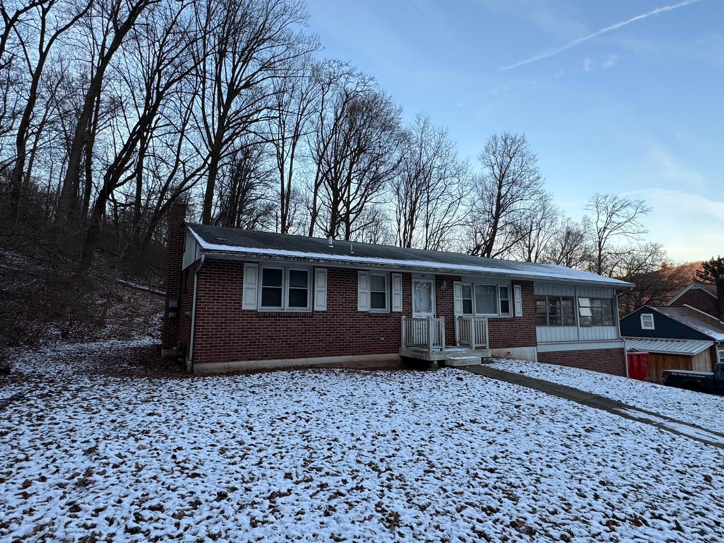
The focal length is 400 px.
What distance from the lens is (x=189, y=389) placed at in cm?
774

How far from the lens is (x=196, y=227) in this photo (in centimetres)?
1148

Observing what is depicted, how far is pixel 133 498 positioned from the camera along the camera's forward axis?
3779mm

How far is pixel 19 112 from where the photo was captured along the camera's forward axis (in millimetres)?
7844

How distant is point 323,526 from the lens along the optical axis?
3.69m

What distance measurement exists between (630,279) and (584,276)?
2919 cm

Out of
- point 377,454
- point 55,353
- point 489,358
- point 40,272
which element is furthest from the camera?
point 489,358

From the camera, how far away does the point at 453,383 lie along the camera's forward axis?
9.88 meters

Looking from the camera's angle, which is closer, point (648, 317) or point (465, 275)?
point (465, 275)

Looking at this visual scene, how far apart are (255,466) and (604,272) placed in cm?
4482

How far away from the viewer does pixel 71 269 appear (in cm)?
1221

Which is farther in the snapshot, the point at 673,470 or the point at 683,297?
the point at 683,297

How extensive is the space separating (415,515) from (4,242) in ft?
30.5

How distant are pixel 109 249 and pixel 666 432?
79.9ft

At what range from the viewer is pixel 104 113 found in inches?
718

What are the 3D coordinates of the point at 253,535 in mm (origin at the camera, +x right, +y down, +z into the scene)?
(-939, 2243, 3438)

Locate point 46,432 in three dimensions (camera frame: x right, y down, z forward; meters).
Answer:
(-4.23, 2.14, 5.18)

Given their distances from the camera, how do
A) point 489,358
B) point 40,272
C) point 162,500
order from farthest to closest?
point 489,358, point 40,272, point 162,500

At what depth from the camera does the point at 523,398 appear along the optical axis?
891cm

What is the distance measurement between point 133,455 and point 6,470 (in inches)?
47.2

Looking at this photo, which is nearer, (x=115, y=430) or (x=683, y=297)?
(x=115, y=430)

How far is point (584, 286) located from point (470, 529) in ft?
52.9

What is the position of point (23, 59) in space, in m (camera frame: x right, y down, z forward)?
(-14.42, -9.02, 15.89)
